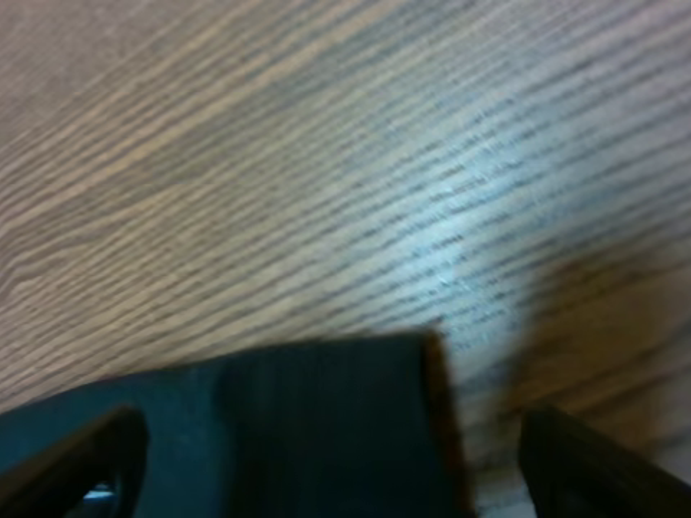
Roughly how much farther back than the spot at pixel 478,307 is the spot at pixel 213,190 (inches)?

Depth-wise, the spot at pixel 213,190 exceeds the spot at pixel 478,307 by 1.1 in.

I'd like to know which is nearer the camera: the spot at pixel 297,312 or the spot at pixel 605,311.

Measured from the camera, the closer of the spot at pixel 297,312 and the spot at pixel 605,311 is the spot at pixel 605,311.

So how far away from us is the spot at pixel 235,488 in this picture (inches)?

The spot at pixel 235,488 sits 5.2 in from the camera.

